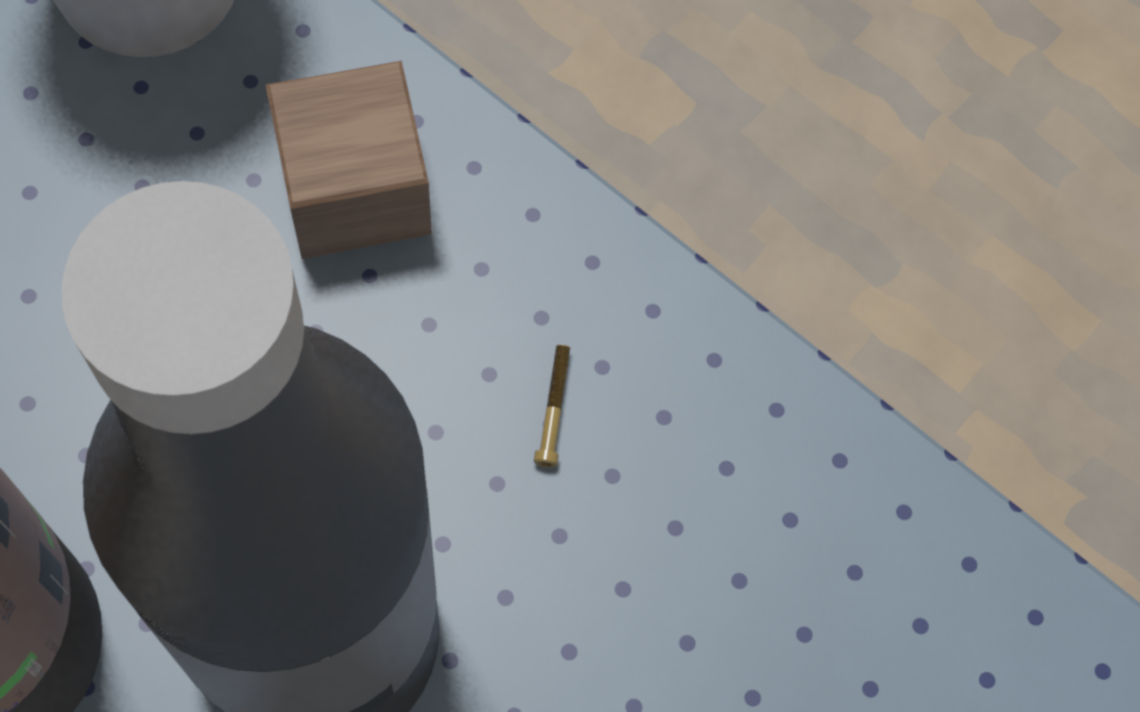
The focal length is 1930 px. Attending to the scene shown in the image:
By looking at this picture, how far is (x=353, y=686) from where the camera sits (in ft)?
1.276

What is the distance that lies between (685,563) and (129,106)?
0.191m

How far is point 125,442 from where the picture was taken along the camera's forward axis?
0.303 meters

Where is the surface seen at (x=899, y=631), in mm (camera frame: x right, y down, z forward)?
(81, 68, 476)

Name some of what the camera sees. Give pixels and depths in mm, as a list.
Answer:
- bolt [553,409]: 486 mm
- cube [351,158]: 474 mm

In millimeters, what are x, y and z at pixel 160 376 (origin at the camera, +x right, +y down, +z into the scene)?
(-53, 3, 248)

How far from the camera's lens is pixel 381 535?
327 millimetres

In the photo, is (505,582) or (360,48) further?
(360,48)

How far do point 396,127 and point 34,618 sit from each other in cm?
15.2

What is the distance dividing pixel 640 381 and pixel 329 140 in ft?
0.327

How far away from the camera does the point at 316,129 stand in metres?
0.476

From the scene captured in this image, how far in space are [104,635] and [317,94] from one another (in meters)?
0.142

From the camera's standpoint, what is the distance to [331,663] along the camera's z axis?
359mm

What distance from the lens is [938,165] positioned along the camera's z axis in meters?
1.408

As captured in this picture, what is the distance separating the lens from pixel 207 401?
0.252 m

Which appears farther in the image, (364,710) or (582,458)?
(582,458)

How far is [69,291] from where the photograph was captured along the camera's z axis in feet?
0.824

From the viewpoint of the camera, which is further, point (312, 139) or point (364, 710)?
point (312, 139)
